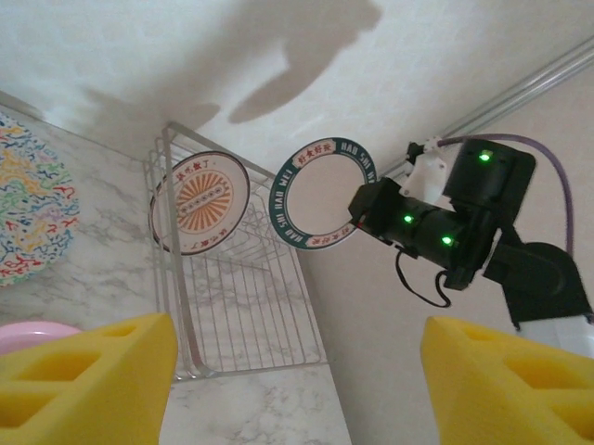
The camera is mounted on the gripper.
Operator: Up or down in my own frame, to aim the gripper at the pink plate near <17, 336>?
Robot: down
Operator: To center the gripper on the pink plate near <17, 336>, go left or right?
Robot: left
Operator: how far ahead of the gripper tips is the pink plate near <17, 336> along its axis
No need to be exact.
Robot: 0.18 meters
